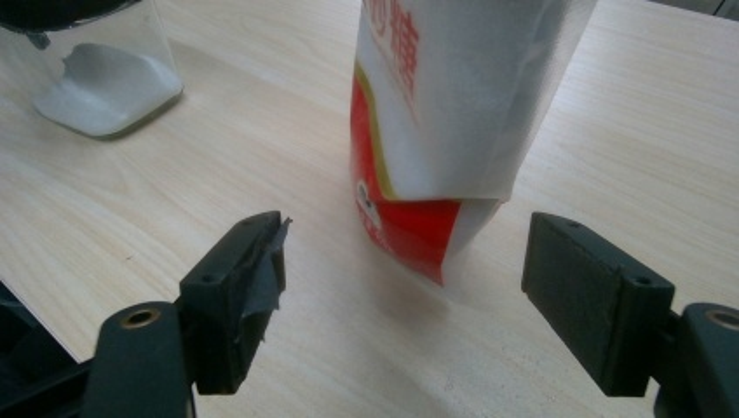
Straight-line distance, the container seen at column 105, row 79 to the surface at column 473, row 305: 23.9 cm.
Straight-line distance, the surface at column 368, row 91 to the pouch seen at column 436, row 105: 6.2 cm.
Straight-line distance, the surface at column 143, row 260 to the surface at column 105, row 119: 10.9 cm.
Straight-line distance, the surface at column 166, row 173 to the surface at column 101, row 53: 7.4 cm.
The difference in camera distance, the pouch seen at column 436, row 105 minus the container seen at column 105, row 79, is -12.1 cm.
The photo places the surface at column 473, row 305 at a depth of 16.8 cm.
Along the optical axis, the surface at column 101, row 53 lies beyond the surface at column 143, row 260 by 3.1 cm.
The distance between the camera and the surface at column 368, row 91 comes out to 15.4 cm.
